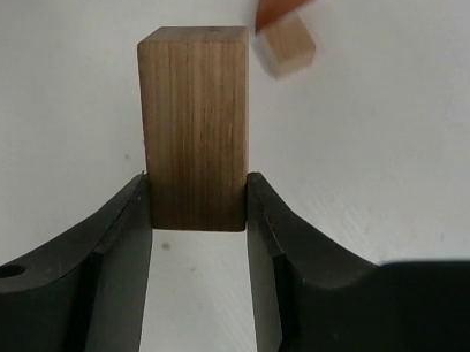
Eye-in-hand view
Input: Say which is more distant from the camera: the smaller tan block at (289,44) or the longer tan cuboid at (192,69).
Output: the smaller tan block
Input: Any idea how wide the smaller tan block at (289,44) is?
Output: 0.032 meters
